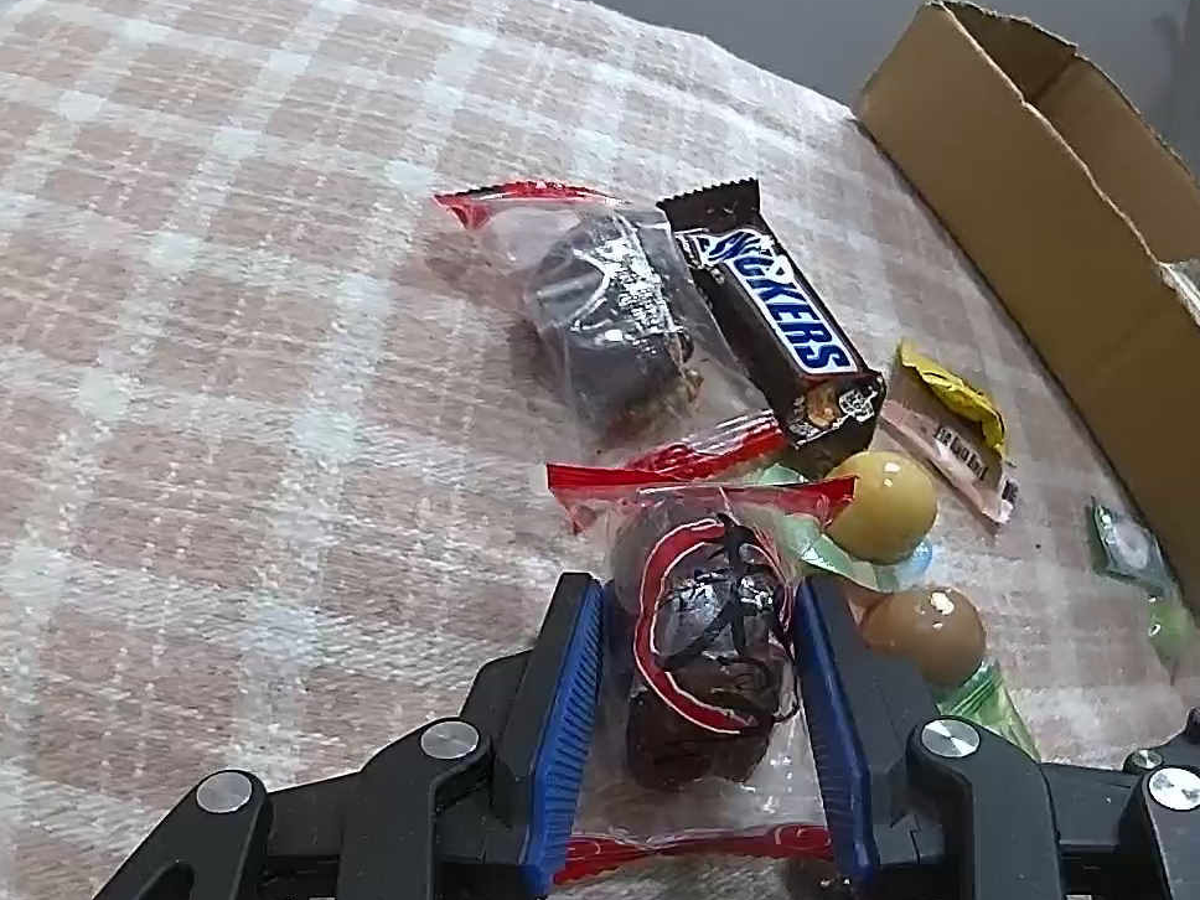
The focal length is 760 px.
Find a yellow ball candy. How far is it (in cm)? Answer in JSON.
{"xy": [889, 512], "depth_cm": 16.6}
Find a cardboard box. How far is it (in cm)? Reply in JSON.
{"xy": [1013, 136], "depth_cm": 24.3}
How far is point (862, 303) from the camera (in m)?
0.230
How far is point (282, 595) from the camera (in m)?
0.112
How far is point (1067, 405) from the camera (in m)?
0.258
